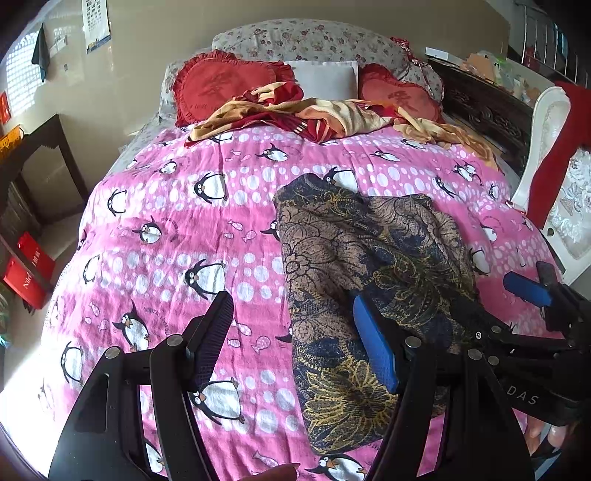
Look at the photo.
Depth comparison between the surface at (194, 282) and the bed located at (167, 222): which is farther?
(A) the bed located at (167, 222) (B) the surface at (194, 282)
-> A
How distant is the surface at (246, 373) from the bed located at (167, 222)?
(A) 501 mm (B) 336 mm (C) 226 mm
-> C
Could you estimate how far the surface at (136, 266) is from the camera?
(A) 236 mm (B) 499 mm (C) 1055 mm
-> A
